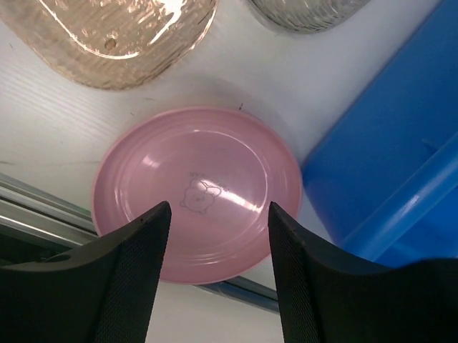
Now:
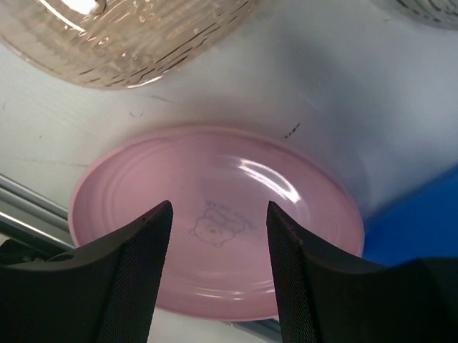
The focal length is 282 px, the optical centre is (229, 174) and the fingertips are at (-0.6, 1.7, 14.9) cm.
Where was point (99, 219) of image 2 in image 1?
[112, 207]
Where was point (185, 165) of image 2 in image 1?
[173, 144]
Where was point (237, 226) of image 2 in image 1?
[215, 191]
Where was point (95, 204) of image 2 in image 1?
[108, 194]
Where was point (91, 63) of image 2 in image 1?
[104, 80]
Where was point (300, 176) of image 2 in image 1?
[254, 138]
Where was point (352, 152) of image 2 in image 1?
[280, 117]
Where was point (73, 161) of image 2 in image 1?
[88, 159]
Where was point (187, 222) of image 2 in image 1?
[178, 195]
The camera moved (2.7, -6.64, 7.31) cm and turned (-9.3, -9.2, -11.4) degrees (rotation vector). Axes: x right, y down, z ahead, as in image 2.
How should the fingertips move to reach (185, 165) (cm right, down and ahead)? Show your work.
In image 1: (173, 144)
Lens distortion: small
With the camera's turn undone = (173, 144) rotated by (9.3, 9.2, 11.4) degrees = (229, 91)
Parallax in y = 91 - 165 = -74 px
Pixels from centre = 91 - 174 = -83 px
Depth = (focal length * move down - pixels from centre * move ahead) / parallax = (282 * (-6.64) - (-83) * 7.31) / (-74) = (-1872.48 - (-606.73)) / (-74) = -1265.75 / (-74) = 17.1 cm
Right of the camera = (x - centre x) * depth / focal length = (185 - 229) * 17.1 / 282 = -2.7 cm
Down from the camera = (y - centre y) * depth / focal length = (165 - 174) * 17.1 / 282 = -0.5 cm
From the fingertips = (right, down, depth) - fingertips = (-2.7, -0.5, 17.1) - (-0.6, 1.7, 14.9) = (-2.1, -2.2, 2.2) cm
Would the fingertips close on that exact spot? no
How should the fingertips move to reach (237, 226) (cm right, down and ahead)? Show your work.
In image 1: (215, 191)
Lens distortion: small
With the camera's turn undone = (215, 191) rotated by (9.3, 9.2, 11.4) degrees = (262, 147)
Parallax in y = 147 - 226 = -79 px
Pixels from centre = 147 - 174 = -27 px
Depth = (focal length * move down - pixels from centre * move ahead) / parallax = (282 * (-6.64) - (-27) * 7.31) / (-79) = (-1872.48 - (-197.37)) / (-79) = -1675.11 / (-79) = 21.2 cm
Right of the camera = (x - centre x) * depth / focal length = (237 - 229) * 21.2 / 282 = 0.6 cm
Down from the camera = (y - centre y) * depth / focal length = (226 - 174) * 21.2 / 282 = 3.9 cm
From the fingertips = (right, down, depth) - fingertips = (0.6, 3.9, 21.2) - (-0.6, 1.7, 14.9) = (1.2, 2.2, 6.3) cm
Would the fingertips close on that exact spot? no
